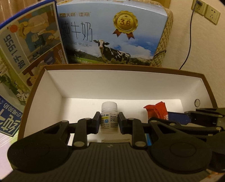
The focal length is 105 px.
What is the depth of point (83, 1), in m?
0.128
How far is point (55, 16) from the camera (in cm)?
12.4
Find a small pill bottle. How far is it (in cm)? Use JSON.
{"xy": [108, 118], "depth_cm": 12.7}
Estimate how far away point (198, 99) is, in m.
0.156
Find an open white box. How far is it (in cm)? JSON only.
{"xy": [123, 82], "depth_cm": 16.7}
